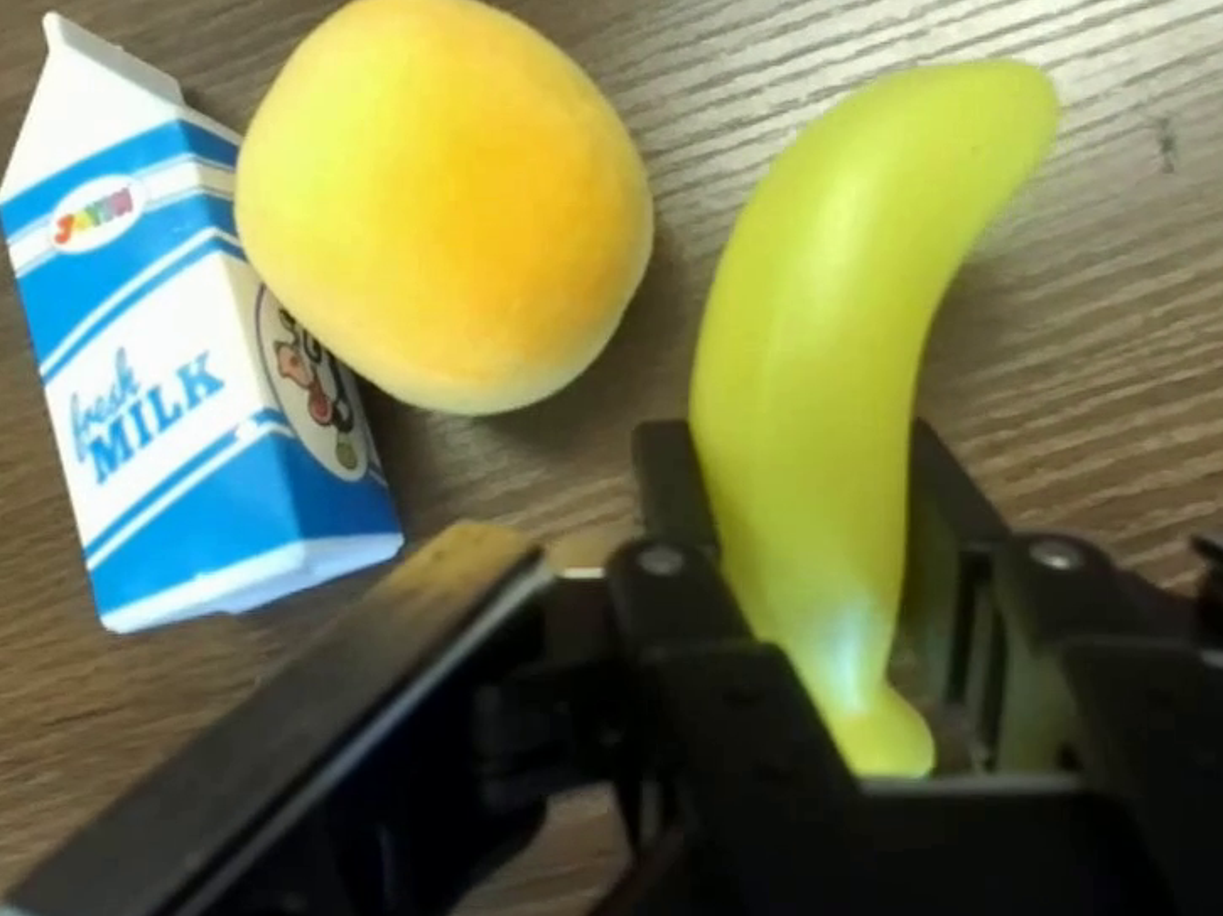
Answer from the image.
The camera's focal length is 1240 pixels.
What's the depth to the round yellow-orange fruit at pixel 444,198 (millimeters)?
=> About 174mm.
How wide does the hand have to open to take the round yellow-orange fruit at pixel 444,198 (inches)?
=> It measures about 2.5in.
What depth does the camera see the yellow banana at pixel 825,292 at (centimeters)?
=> About 16.0cm from the camera.
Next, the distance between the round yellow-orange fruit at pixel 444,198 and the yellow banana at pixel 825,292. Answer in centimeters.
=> 5.5cm
